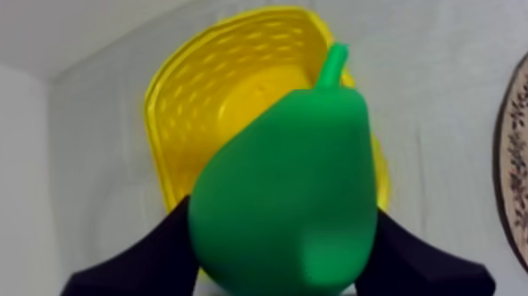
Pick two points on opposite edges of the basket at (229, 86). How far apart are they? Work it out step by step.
Real size ≈ 19.4 cm
Edges: (151, 149), (309, 11)
Apparent size = √((309 − 151)² + (149 − 11)²) = 210 px
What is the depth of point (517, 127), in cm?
30.2
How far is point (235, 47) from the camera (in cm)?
35.1
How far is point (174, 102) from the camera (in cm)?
35.3
